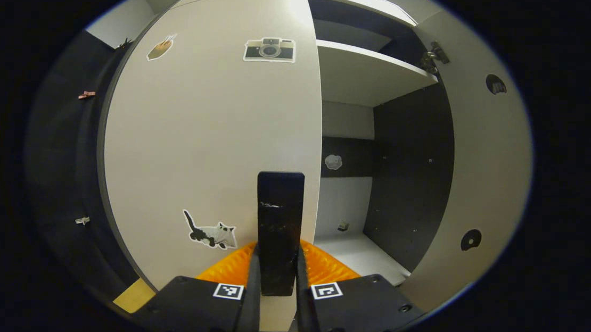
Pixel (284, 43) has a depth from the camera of 5.0 in.
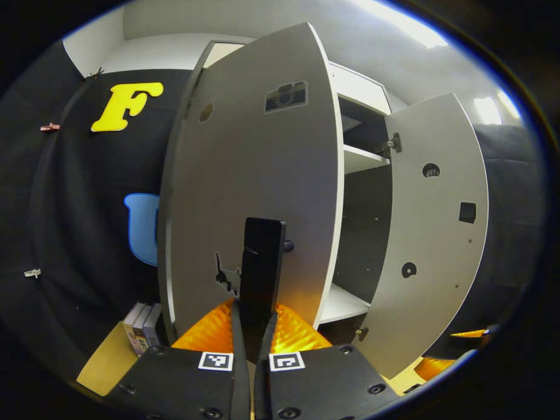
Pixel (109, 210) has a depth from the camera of 18.7 in.
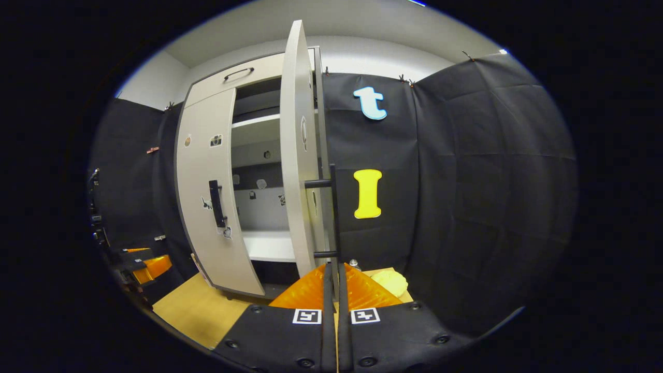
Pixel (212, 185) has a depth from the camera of 13.9 in.
